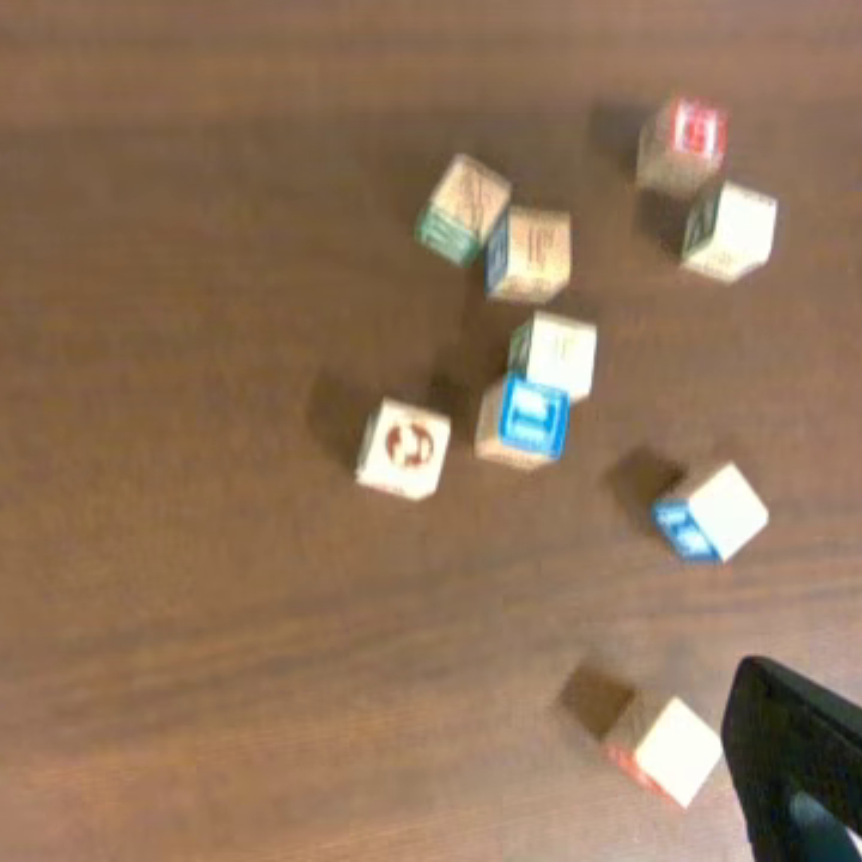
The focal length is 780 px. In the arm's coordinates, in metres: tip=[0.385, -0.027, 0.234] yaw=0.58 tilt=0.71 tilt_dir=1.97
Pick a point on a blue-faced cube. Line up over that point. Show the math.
Blue-faced cube: pixel (709, 513)
Going straight down, the gripper lands at: (257, 649)
Error right in the picture ≈ 0.197 m
Error up in the picture ≈ 0.061 m
Picture right, in the arm's axes = (cos(yaw), sin(yaw)) = (cos(0.58), sin(0.58)) = (0.836, 0.548)
Picture up, in the arm's axes = (-sin(yaw), cos(yaw)) = (-0.548, 0.836)
Move = error right · picture right + error up · picture up = 0.197 · (0.836, 0.548) + 0.061 · (-0.548, 0.836) = (0.131, 0.159) m
New position = tip + move = (0.385, -0.027) + (0.131, 0.159) = (0.516, 0.132) m
Length of the move = √(0.131² + 0.159²) = 0.206 m
Already lined up (within 0.02 m)? 0.206 ≥ 0.02, so no
